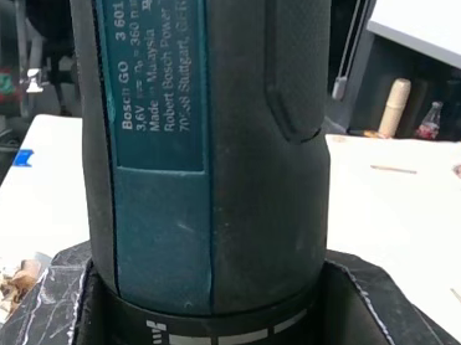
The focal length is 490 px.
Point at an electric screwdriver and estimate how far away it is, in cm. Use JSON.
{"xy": [200, 3], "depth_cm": 5.8}
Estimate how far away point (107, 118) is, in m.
0.065
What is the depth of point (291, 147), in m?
0.065
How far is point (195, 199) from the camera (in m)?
0.064
